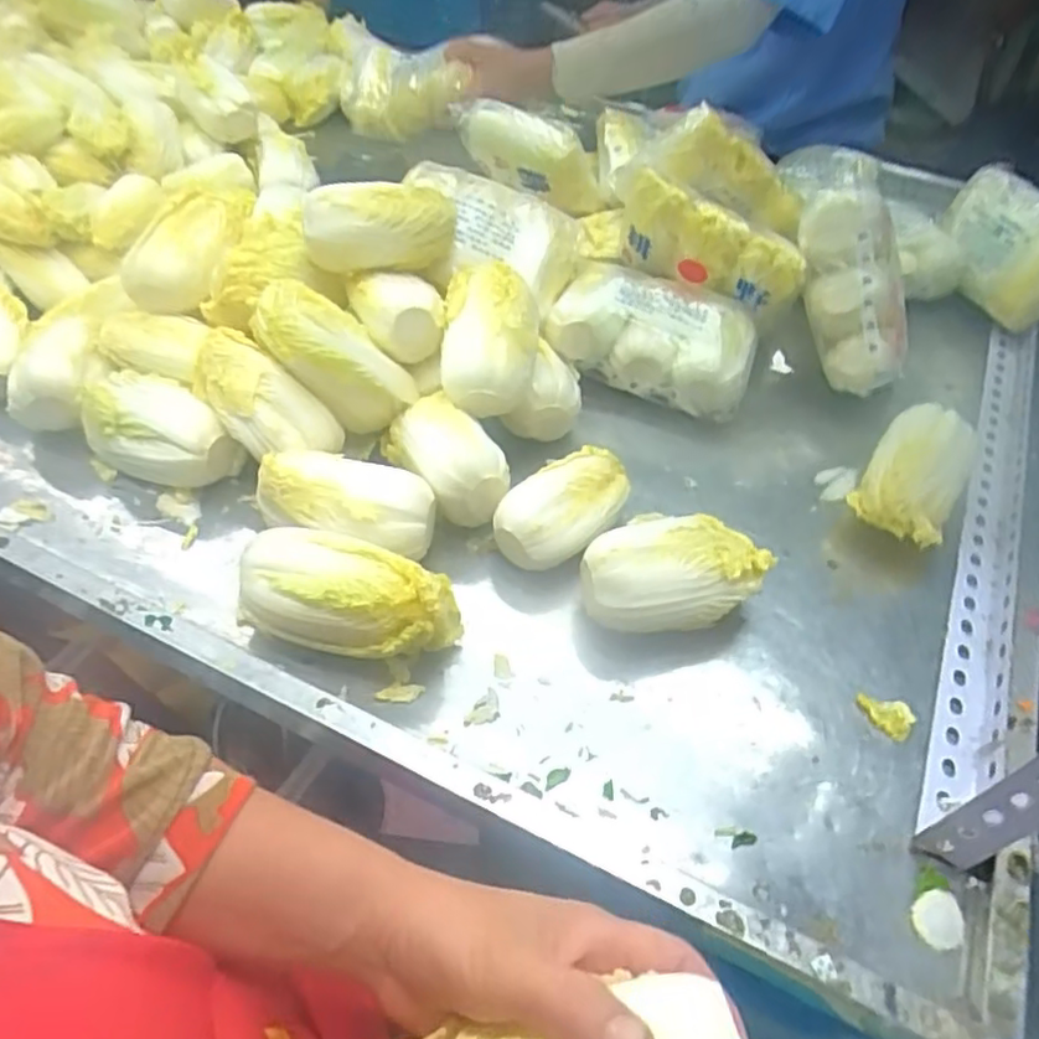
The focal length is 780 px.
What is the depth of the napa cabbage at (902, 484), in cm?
62.9
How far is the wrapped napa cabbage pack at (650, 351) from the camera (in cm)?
75.9
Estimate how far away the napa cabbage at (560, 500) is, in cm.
60.7
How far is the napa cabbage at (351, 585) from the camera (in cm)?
52.9
